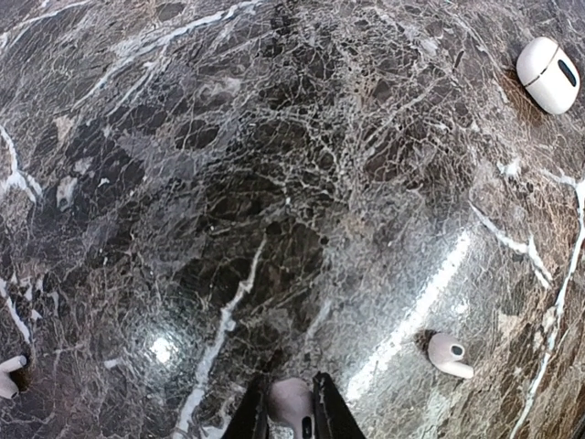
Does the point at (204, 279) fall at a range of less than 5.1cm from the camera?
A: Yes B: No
B
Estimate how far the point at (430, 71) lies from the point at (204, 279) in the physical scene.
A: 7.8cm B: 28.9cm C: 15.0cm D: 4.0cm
C
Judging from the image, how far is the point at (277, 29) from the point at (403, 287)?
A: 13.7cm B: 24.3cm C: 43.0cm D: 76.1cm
A
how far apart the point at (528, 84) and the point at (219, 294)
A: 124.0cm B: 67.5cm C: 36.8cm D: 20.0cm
D
